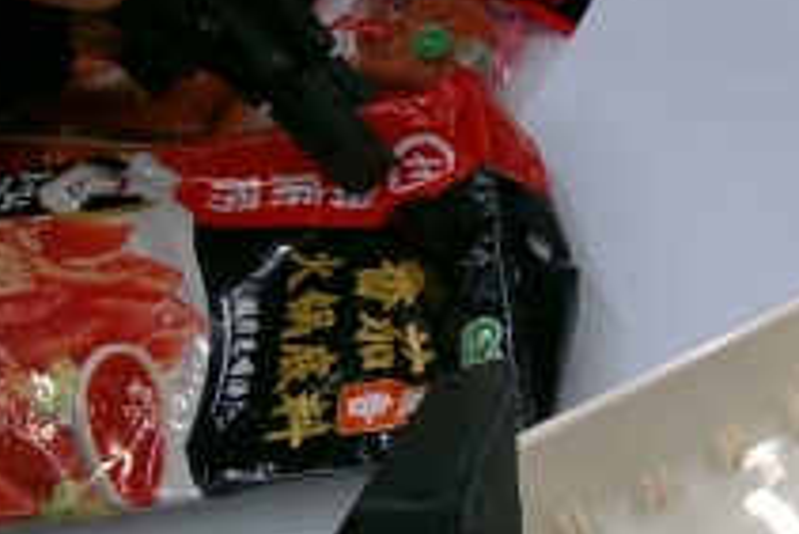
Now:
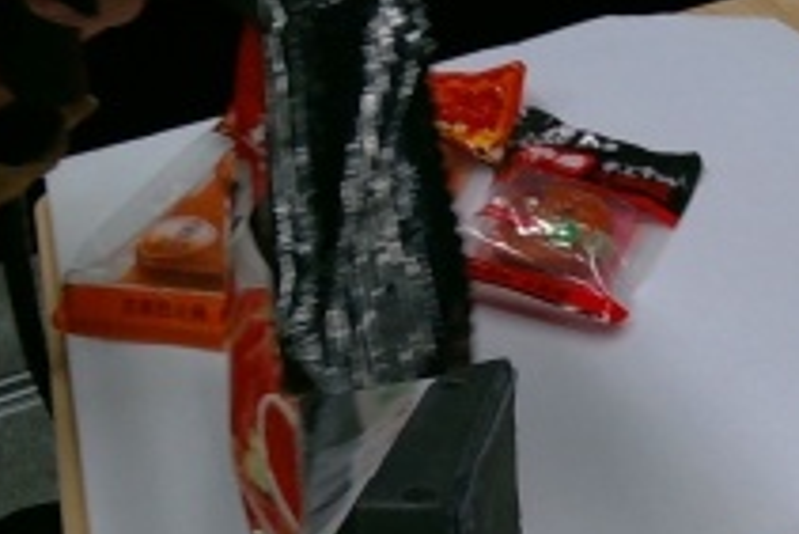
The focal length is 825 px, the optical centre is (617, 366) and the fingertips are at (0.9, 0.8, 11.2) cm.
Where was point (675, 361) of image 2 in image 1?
[569, 180]
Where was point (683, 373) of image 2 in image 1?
[576, 193]
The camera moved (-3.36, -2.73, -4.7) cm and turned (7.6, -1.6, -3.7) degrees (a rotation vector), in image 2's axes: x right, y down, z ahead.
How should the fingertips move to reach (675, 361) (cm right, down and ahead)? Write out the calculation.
Match in image 1: (569, 180)
Lens distortion: small
Corrected for the turn = (569, 180) rotated by (-7.6, 1.6, 3.7) degrees = (601, 290)
Disparity in x = 601 - 675 = -74 px
Pixels from centre = 601 - 617 = -16 px
Depth = (focal length × move right - pixels from centre × move ahead) / disparity = (825 × (-3.36) - (-16) × (-4.7)) / (-74) = (-2772 - 75.2) / (-74) = -2847.2 / (-74) = 38.5 cm
Right of the camera = (x - centre x) × depth / focal length = (675 - 617) × 38.5 / 825 = 2.7 cm
Down from the camera = (y - centre y) × depth / focal length = (361 - 366) × 38.5 / 825 = -0.2 cm
Offset = (right, down, depth) - fingertips = (2.7, -0.2, 38.5) - (0.9, 0.8, 11.2) = (1.8, -1.0, 27.3) cm
Would the fingertips close on that exact spot? no
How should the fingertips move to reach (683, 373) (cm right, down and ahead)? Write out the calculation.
Match in image 1: (576, 193)
Lens distortion: small
Corrected for the turn = (576, 193) rotated by (-7.6, 1.6, 3.7) degrees = (607, 303)
Disparity in x = 607 - 683 = -76 px
Pixels from centre = 607 - 617 = -10 px
Depth = (focal length × move right - pixels from centre × move ahead) / disparity = (825 × (-3.36) - (-10) × (-4.7)) / (-76) = (-2772 - 47) / (-76) = -2819 / (-76) = 37.1 cm
Right of the camera = (x - centre x) × depth / focal length = (683 - 617) × 37.1 / 825 = 3.0 cm
Down from the camera = (y - centre y) × depth / focal length = (373 - 366) × 37.1 / 825 = 0.3 cm
Offset = (right, down, depth) - fingertips = (3.0, 0.3, 37.1) - (0.9, 0.8, 11.2) = (2.1, -0.5, 25.9) cm
Would the fingertips close on that exact spot? no
